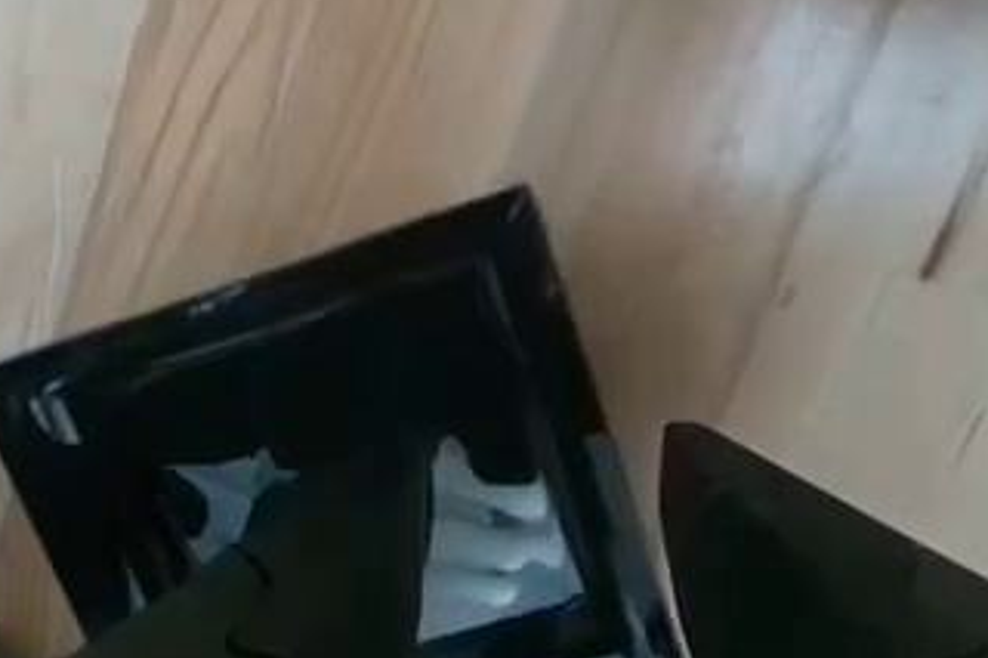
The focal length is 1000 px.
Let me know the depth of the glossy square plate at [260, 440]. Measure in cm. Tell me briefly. Close to 10.6 cm.
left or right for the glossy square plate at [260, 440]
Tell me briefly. For the glossy square plate at [260, 440], it's left.
